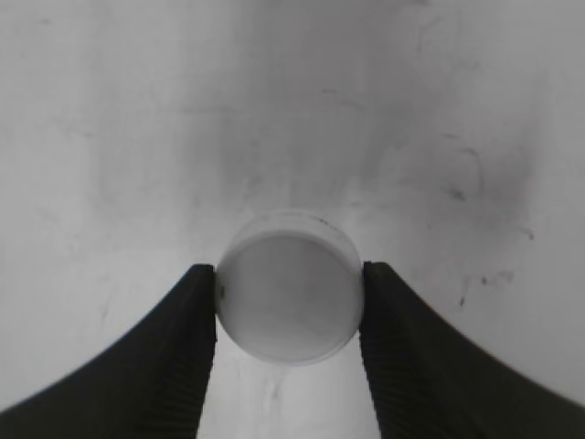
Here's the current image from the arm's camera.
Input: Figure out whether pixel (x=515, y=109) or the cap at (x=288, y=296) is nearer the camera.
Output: the cap at (x=288, y=296)
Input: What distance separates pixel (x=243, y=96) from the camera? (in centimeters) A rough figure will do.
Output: roughly 14 centimeters
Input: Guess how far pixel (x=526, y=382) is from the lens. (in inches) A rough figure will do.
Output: roughly 3 inches
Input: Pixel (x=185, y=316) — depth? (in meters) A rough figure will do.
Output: roughly 0.09 meters
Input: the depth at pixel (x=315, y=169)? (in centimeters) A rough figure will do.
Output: roughly 15 centimeters
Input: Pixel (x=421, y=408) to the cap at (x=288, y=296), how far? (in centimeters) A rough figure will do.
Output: roughly 4 centimeters
